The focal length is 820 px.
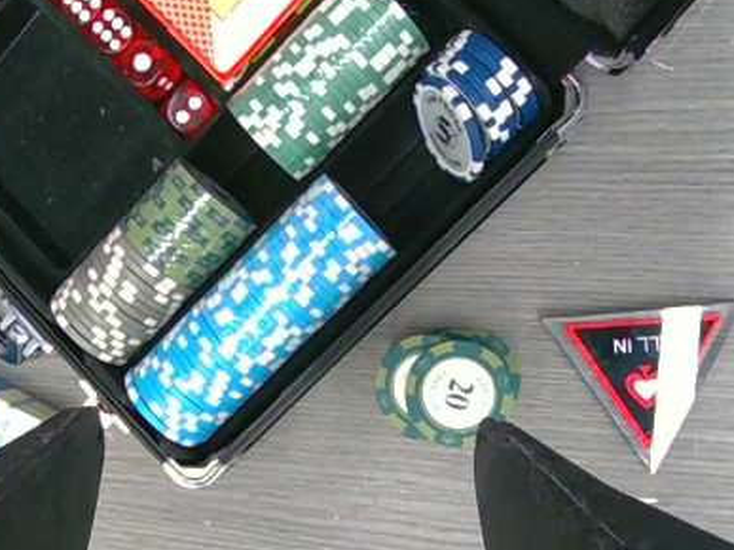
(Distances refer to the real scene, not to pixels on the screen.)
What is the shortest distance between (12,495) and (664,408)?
0.266 metres

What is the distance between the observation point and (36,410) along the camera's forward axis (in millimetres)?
337

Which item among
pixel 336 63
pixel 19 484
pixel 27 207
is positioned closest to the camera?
pixel 19 484

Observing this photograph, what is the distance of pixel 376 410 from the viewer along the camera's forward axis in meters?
0.333

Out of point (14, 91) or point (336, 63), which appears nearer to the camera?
point (336, 63)

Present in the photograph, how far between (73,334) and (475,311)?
15.6 cm

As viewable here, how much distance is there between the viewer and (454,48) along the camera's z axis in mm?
289

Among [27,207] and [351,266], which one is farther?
[27,207]

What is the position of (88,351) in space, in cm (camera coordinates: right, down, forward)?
(-10.6, 2.9, 30.2)

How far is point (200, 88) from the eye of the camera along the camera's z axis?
0.318m

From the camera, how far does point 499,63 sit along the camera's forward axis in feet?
0.925

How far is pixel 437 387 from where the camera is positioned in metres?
0.307

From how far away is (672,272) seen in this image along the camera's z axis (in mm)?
319

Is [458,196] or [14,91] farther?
[14,91]

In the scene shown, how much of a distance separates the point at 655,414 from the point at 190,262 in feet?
0.601

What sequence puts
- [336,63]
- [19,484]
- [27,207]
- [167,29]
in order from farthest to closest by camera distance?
[27,207]
[167,29]
[336,63]
[19,484]

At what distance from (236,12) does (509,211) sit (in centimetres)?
12.8

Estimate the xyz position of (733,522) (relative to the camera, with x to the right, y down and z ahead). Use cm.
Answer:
(13.8, 9.4, 31.5)

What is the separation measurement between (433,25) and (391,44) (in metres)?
0.020

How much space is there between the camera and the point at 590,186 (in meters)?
0.323

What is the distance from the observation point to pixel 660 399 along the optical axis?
314mm

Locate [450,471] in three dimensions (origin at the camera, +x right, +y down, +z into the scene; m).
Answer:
(0.033, 0.079, 0.329)

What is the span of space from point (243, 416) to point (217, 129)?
11.0 cm
